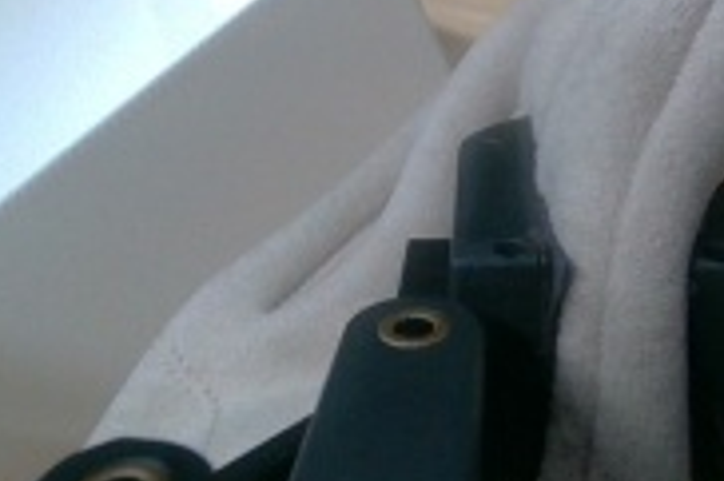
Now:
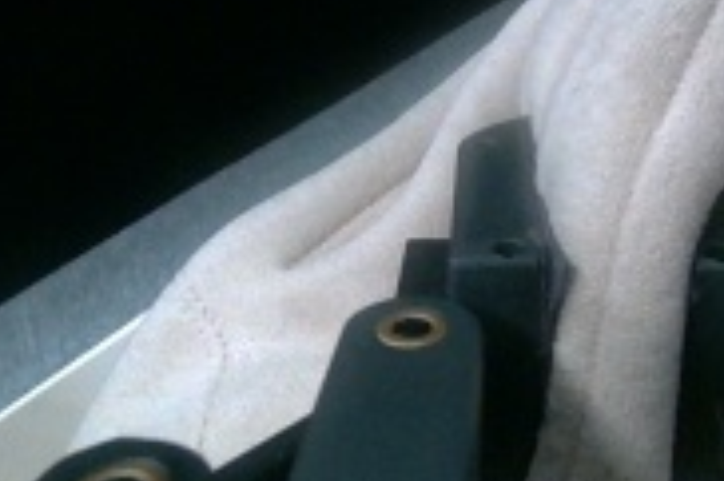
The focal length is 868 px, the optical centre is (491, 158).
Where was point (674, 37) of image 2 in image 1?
moved
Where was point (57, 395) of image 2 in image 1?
out of view
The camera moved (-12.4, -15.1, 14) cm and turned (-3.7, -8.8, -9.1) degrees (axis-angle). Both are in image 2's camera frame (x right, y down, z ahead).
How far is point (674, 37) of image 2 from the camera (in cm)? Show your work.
Same point in image 1: it moved, so can't triangulate
Estimated depth: about 8.6 cm
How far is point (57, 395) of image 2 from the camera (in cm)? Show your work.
Same point in image 1: out of view, so can't triangulate
Estimated depth: about 24.2 cm
